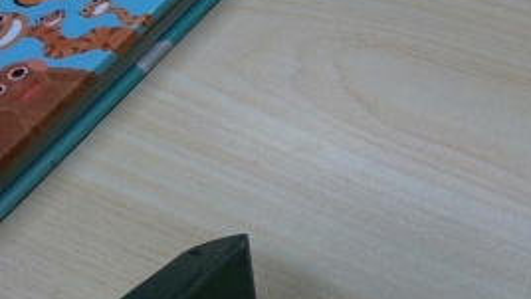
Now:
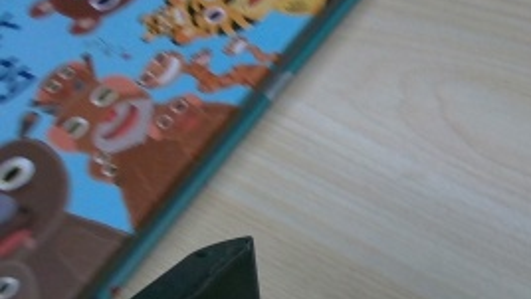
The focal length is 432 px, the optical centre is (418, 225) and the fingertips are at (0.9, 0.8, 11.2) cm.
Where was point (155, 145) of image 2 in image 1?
out of view
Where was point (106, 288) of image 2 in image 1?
out of view
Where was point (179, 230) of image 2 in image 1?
[17, 221]
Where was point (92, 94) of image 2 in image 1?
out of view
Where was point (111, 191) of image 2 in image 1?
out of view
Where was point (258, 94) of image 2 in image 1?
[125, 61]
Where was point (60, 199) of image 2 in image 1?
out of view
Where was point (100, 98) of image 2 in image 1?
out of view
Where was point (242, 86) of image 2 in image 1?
[102, 50]
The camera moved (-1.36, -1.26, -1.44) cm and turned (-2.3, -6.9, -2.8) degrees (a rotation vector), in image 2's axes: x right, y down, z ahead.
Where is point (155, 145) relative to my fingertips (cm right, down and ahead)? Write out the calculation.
Match in image 1: out of view, so can't triangulate
Estimated depth ≈ 13.9 cm
Right of the camera = (x - centre x) * depth / focal length = (155 - 418) * 13.9 / 432 = -8.5 cm
Down from the camera = (y - centre y) * depth / focal length = (145 - 225) * 13.9 / 432 = -2.6 cm
Offset = (right, down, depth) - fingertips = (-8.5, -2.6, 13.9) - (0.9, 0.8, 11.2) = (-9.4, -3.4, 2.7) cm
Between the fingers? no
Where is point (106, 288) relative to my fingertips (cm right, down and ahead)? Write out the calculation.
Match in image 1: out of view, so can't triangulate
Estimated depth ≈ 12.6 cm
Right of the camera = (x - centre x) * depth / focal length = (106 - 418) * 12.6 / 432 = -9.1 cm
Down from the camera = (y - centre y) * depth / focal length = (288 - 225) * 12.6 / 432 = 1.8 cm
Offset = (right, down, depth) - fingertips = (-9.1, 1.8, 12.6) - (0.9, 0.8, 11.2) = (-10.0, 1.0, 1.4) cm
Between the fingers? no
